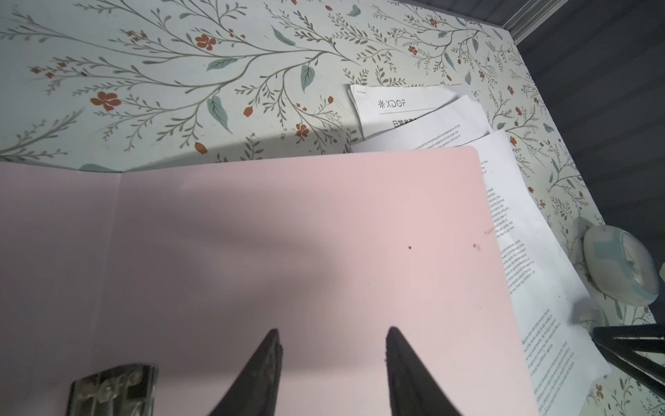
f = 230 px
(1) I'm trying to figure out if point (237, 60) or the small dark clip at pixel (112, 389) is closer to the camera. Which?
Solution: The small dark clip at pixel (112, 389)
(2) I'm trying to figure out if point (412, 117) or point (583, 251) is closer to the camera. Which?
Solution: Point (412, 117)
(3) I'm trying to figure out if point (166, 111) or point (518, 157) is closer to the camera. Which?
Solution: Point (166, 111)
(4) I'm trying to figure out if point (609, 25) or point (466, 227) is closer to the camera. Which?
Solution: Point (466, 227)
